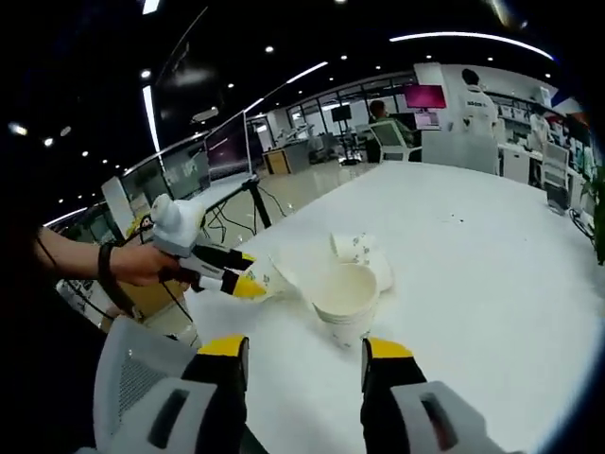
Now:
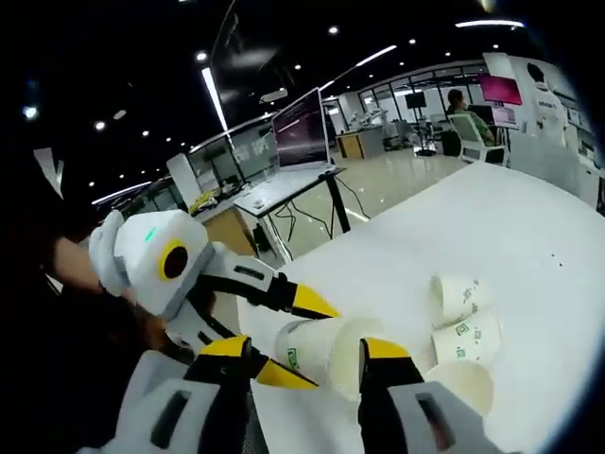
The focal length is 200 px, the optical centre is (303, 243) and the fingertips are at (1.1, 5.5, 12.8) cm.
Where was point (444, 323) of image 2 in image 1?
[341, 261]
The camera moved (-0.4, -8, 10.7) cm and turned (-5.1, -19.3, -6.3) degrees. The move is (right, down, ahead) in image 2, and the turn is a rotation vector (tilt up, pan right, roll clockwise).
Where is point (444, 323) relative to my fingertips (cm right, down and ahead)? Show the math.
In image 1: (341, 261)
Lens distortion: too large to triangulate
Estimated depth ≈ 18.6 cm
Right of the camera ≈ 17.5 cm
Down from the camera ≈ 9.9 cm
From the fingertips = (right, down, depth) − fingertips = (17.5, 9.9, 18.6) − (1.1, 5.5, 12.8) = (16.4, 4.4, 5.8) cm
Between the fingers? no
